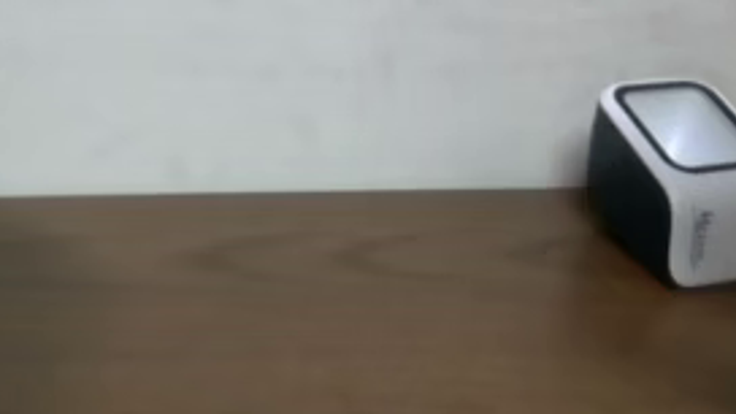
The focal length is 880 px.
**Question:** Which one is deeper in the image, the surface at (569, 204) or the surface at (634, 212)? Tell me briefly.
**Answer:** The more distant is the surface at (569, 204).

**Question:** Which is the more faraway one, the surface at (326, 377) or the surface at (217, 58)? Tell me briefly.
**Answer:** The surface at (217, 58) is further away.

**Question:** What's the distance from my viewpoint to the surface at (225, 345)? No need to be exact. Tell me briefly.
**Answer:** I'd say 449 mm.

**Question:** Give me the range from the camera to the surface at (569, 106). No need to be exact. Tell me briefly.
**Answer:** That's 636 mm.

